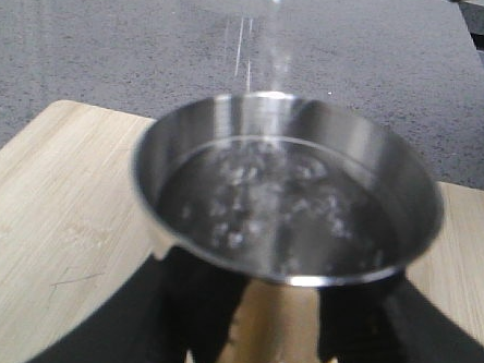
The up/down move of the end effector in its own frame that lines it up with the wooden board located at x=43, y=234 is 6.1 cm down.
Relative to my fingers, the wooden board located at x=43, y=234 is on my left.
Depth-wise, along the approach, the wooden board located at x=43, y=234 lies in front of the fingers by 10.6 cm.
